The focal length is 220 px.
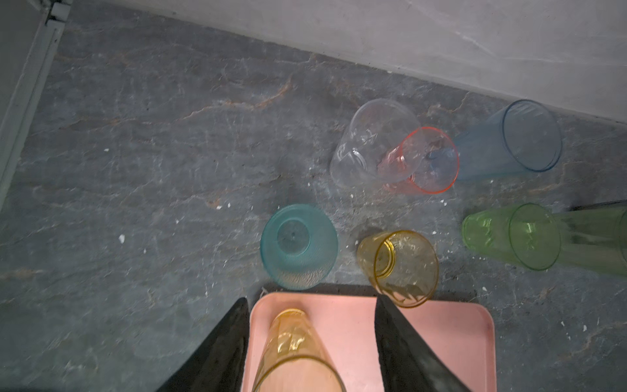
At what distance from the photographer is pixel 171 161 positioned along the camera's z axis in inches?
12.63

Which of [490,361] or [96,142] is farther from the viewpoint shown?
[490,361]

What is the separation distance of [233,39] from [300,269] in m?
0.357

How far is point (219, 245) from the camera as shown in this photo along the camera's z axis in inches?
12.39

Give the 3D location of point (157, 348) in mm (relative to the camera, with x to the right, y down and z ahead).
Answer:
(-203, 198, 285)

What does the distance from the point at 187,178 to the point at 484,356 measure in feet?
1.730

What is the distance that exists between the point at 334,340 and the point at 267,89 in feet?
1.233

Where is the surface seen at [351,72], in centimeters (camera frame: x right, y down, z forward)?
(6.8, -19.0, 38.8)

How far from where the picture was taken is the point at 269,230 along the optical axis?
22.1 centimetres

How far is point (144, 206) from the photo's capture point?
0.307 metres

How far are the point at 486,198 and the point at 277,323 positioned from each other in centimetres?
40.7

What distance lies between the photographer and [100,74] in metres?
0.323

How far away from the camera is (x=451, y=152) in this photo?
297 millimetres

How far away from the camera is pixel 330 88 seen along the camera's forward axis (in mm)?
377

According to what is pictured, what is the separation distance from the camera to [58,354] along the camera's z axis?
10.61 inches

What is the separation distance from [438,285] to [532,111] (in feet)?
0.860

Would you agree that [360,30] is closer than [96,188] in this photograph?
No

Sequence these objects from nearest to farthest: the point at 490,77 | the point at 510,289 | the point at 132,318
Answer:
the point at 132,318
the point at 510,289
the point at 490,77

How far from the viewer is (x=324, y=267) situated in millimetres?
225

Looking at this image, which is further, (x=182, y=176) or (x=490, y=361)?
(x=490, y=361)

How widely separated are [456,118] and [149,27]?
1.781 feet

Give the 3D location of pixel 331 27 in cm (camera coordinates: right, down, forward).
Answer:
(3.0, -24.4, 35.9)

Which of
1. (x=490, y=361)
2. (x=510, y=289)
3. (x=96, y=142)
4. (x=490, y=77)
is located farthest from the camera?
(x=490, y=77)
